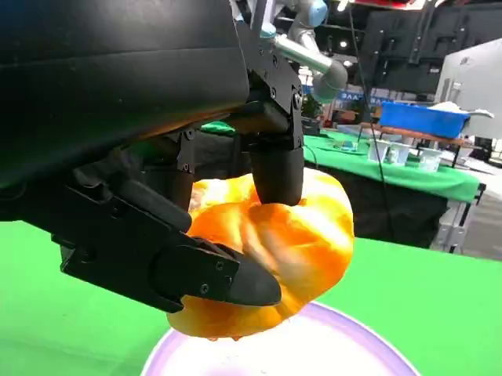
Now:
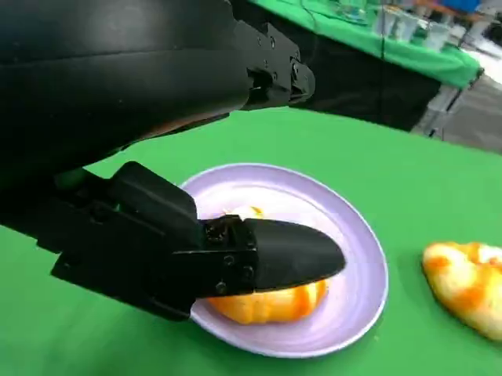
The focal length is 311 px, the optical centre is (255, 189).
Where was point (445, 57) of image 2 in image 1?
[443, 175]
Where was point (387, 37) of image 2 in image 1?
[383, 162]
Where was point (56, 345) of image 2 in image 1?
out of view
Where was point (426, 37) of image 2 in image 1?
[420, 161]
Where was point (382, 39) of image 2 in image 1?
[379, 164]
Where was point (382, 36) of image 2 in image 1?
[378, 162]
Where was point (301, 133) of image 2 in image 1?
hidden
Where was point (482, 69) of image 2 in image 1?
[483, 184]
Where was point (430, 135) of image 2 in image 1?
[450, 252]
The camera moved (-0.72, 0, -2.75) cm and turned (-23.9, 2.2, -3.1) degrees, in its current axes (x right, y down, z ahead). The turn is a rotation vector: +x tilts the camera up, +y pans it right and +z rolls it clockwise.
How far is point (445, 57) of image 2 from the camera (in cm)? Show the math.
In image 1: (443, 175)
Lens distortion: small
Corrected for the turn = (443, 175) rotated by (23.9, -2.2, 3.1) degrees = (450, 48)
Disparity in y = 48 - 57 = -9 px, too small to triangulate
Estimated depth ~ 78.3 cm
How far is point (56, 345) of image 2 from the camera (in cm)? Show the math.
In image 1: out of view, so can't triangulate
Estimated depth ~ 18.6 cm
